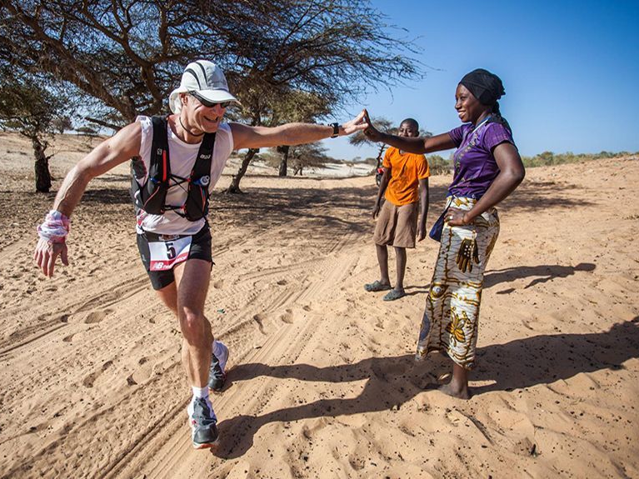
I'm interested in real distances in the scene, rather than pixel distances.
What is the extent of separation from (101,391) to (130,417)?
0.39 meters

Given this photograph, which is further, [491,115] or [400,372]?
[400,372]

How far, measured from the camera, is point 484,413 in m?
2.58

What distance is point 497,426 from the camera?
2470 millimetres

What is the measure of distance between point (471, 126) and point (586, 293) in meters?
3.14

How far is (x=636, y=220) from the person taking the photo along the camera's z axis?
7.77 m

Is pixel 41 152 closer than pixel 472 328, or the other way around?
pixel 472 328

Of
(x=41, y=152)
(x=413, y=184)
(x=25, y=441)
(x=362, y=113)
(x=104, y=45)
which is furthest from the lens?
(x=41, y=152)

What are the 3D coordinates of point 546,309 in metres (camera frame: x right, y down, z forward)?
(2.40, 0.75, 4.22)

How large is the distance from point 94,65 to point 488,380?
31.2ft

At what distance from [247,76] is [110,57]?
10.8 ft

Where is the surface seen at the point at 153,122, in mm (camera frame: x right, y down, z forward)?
(-933, -654, 1981)

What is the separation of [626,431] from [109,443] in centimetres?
319

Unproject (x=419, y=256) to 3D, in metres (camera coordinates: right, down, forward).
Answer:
(1.59, 0.28, 6.18)

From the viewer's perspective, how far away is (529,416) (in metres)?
2.56

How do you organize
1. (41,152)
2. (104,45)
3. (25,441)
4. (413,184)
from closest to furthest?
(25,441)
(413,184)
(104,45)
(41,152)

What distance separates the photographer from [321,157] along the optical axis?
3750cm

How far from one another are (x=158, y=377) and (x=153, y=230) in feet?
4.20

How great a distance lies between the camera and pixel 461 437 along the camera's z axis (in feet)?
7.69

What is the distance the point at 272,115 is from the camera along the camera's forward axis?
16.1 m

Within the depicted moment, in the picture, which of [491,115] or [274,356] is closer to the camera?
[491,115]

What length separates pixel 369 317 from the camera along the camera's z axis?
3892 mm

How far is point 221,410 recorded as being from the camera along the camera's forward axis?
2.49 metres
